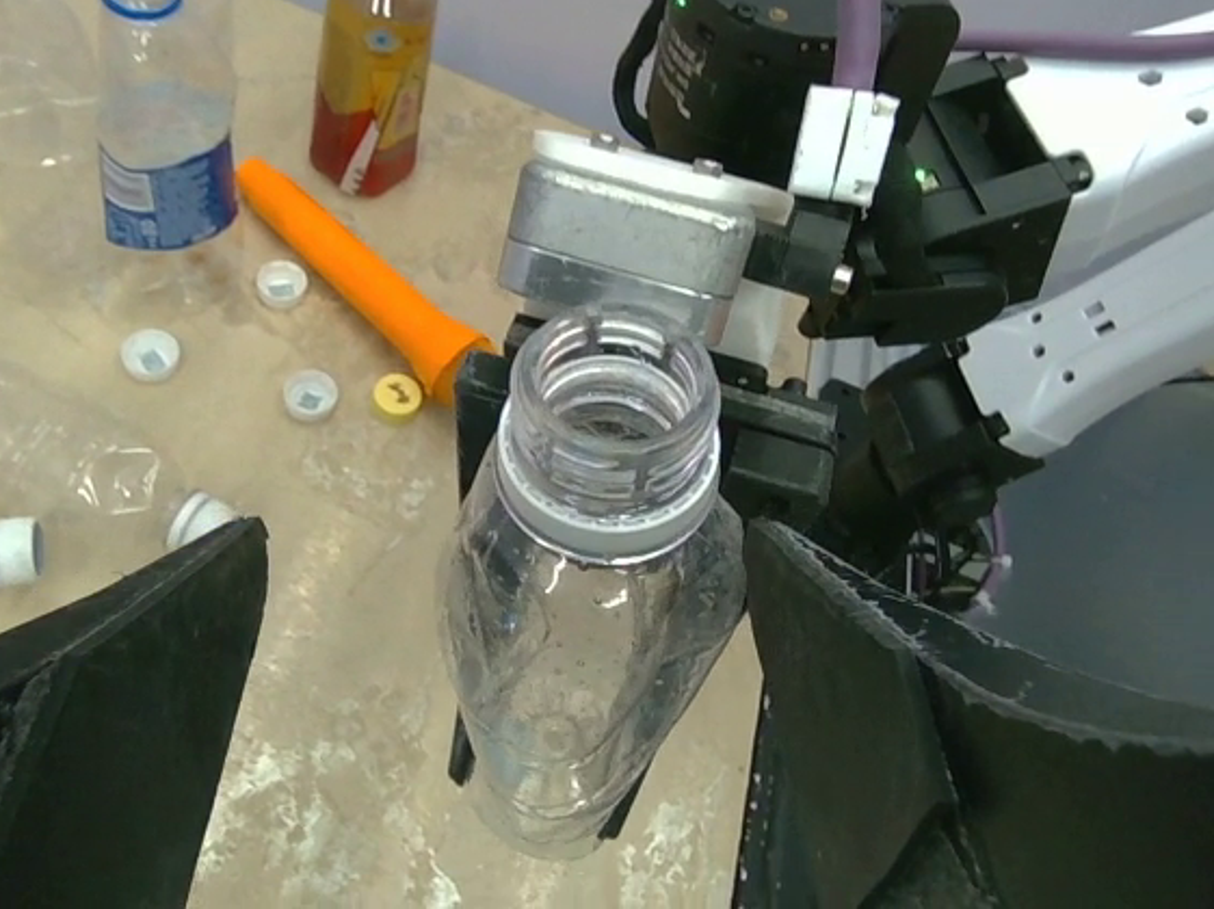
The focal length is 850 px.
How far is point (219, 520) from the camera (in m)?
0.41
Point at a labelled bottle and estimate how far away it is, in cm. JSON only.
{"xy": [384, 5], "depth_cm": 48.4}
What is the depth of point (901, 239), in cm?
25.4
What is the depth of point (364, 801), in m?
0.40
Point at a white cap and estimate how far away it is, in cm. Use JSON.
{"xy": [11, 542], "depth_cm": 36.9}
